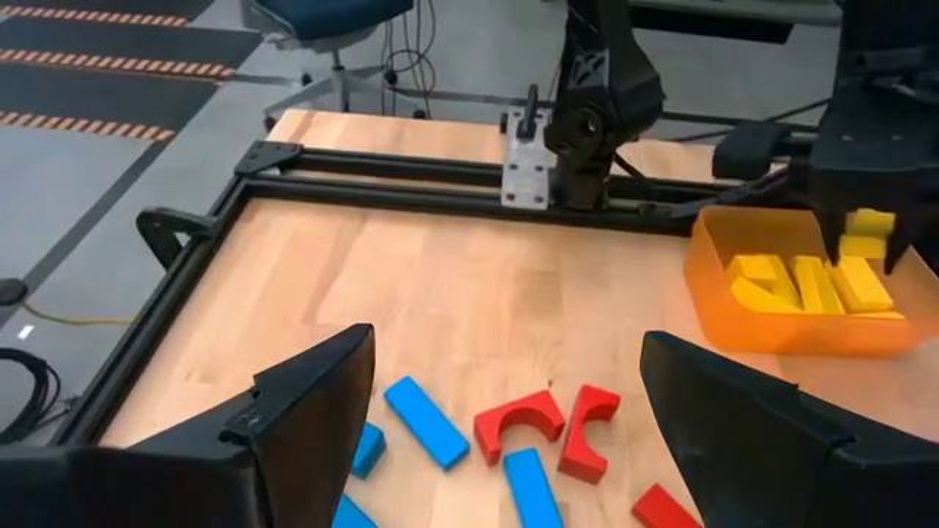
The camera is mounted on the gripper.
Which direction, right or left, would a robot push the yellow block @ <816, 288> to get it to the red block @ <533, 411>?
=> Left
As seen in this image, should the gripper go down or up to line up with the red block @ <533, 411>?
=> Down
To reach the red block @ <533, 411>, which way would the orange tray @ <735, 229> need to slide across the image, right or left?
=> Left
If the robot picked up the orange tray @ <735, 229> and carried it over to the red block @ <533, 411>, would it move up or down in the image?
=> Down
